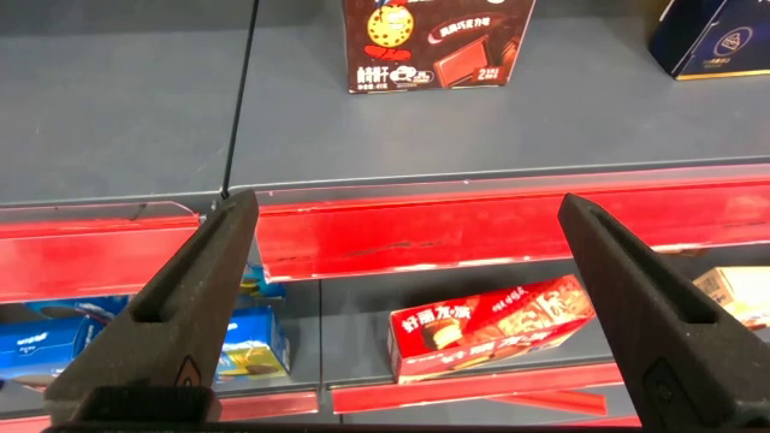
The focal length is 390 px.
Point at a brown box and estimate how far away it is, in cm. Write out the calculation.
Pixel: (439, 43)
Opposite edges: (345, 46), (521, 46)
Apparent size = 521 - 345 = 176 px
Physical size: about 8.9 cm
Distance = focal length * physical size / apparent size = 390 * 8.9 / 176 = 19.7 cm
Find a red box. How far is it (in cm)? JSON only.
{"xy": [493, 325], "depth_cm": 44.8}
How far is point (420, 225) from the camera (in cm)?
18.1
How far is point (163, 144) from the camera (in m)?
0.191
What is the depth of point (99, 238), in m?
0.169
